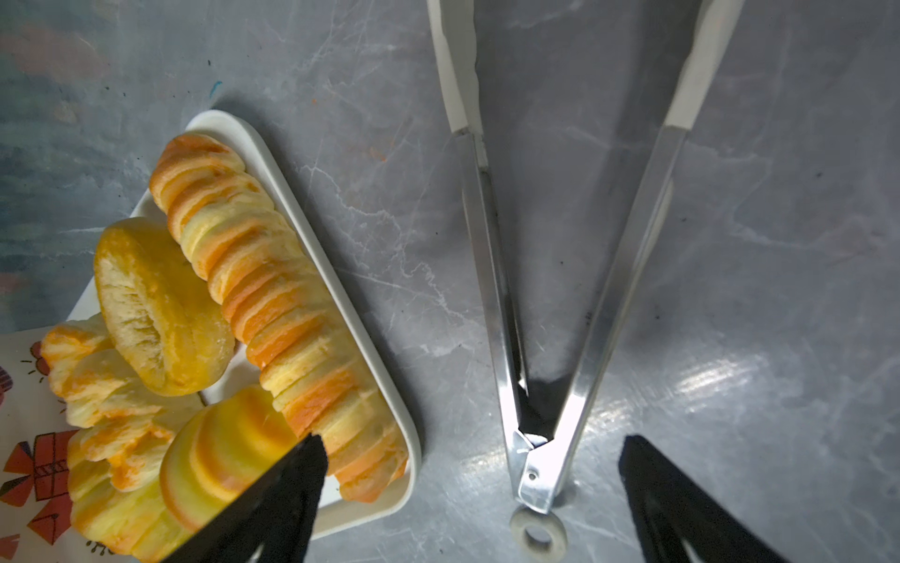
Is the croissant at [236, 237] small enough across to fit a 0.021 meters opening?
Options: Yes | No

No

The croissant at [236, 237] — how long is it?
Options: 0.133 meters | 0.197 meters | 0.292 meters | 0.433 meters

0.197 meters

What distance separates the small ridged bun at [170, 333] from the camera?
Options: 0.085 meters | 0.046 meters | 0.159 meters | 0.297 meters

0.159 meters

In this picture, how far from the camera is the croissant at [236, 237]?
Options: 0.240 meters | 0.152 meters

0.152 meters

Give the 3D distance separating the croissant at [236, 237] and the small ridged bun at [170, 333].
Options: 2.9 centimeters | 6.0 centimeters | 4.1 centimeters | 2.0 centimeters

6.0 centimeters

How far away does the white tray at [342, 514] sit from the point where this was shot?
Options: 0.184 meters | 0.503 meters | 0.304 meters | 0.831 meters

0.184 meters

